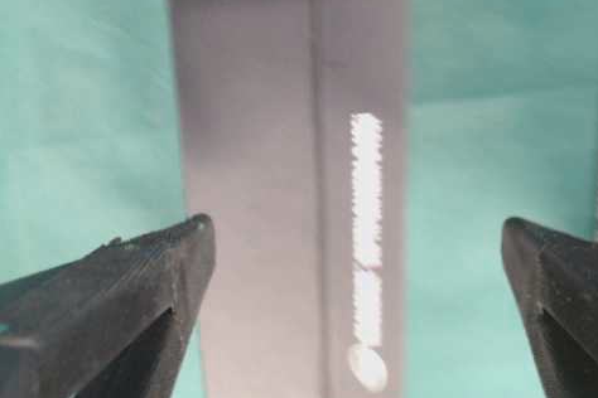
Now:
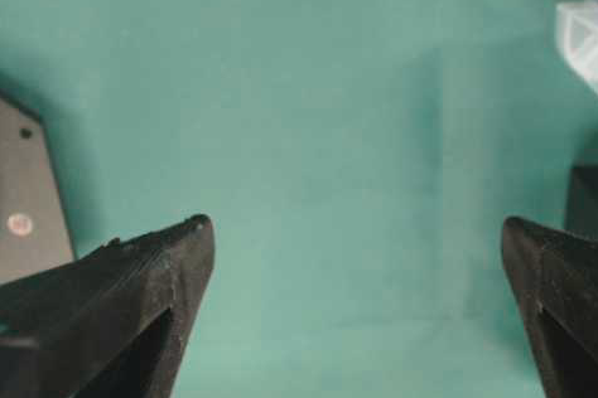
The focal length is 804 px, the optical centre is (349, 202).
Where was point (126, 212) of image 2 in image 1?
out of view
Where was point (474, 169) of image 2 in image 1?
out of view
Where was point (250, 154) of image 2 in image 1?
out of view
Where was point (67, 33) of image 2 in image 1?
out of view
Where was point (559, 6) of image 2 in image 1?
out of view
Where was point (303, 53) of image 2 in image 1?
out of view
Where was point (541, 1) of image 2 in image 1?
out of view
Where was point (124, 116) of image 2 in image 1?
out of view
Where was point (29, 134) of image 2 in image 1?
out of view
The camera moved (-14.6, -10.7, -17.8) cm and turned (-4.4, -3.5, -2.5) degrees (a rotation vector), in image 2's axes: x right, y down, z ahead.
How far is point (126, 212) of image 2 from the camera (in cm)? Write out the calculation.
Same point in image 1: out of view, so can't triangulate
Depth by eye ≈ 39.5 cm
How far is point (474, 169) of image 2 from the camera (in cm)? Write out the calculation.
Same point in image 1: out of view, so can't triangulate
Depth by eye ≈ 40.4 cm
